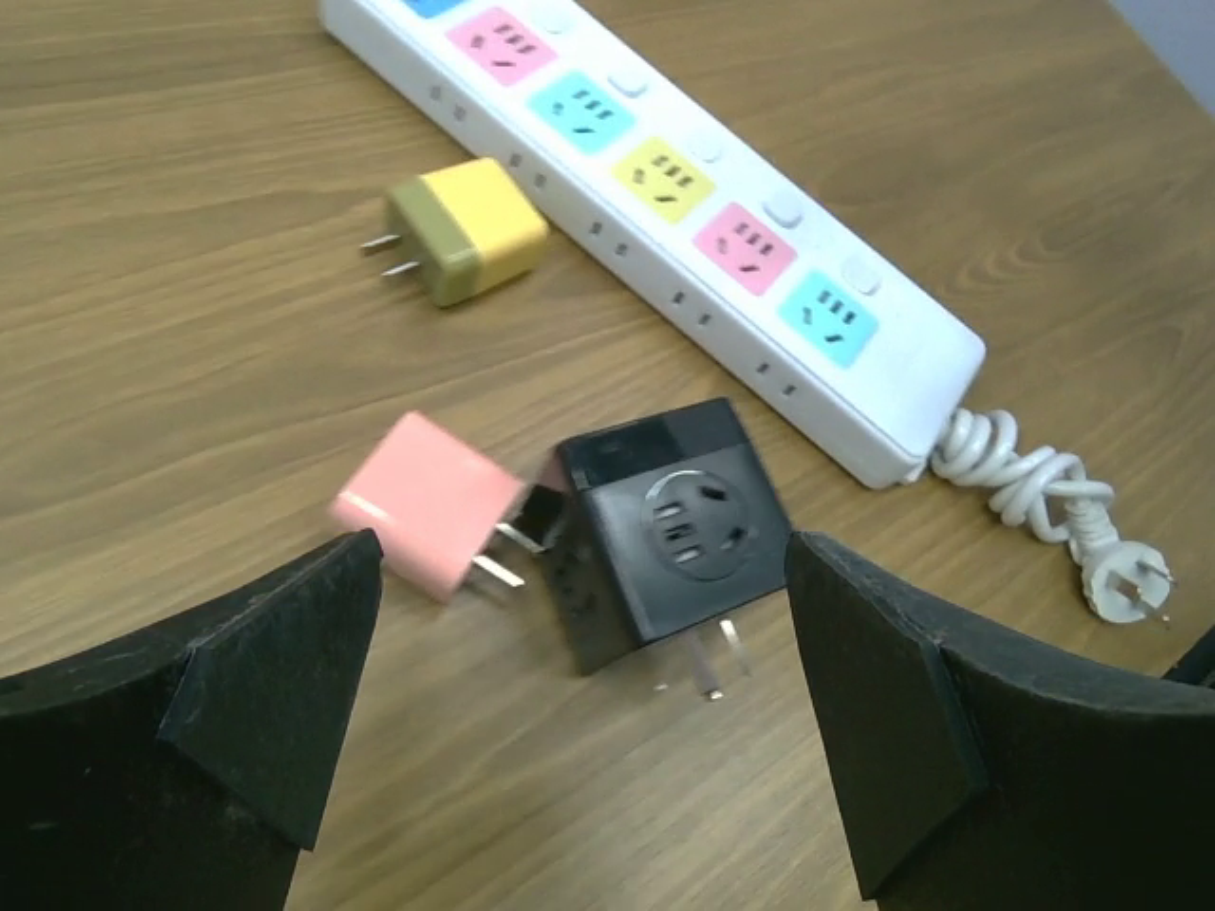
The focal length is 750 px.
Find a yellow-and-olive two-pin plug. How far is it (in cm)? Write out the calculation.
Location: (466, 228)
Endpoints: (427, 175), (480, 293)
Size in the image = √((480 - 427)² + (293 - 175)²) = 129 px
Physical size ≈ 4.4 cm
Distance = focal length × physical size / size in the image = 750 × 4.4 / 129 = 25.6 cm
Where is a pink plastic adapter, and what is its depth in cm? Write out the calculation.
Location: (431, 498)
Endpoints: (405, 576), (485, 456)
Size in the image = √((485 - 405)² + (576 - 456)²) = 144 px
Physical size ≈ 4.2 cm
Distance = focal length × physical size / size in the image = 750 × 4.2 / 144 = 21.9 cm
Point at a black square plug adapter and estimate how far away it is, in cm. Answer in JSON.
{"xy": [655, 522], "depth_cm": 19.7}
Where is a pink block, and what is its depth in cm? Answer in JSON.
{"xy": [496, 38], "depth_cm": 29.0}
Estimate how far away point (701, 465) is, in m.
0.21
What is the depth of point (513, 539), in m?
0.24
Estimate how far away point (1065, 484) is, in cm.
29.1
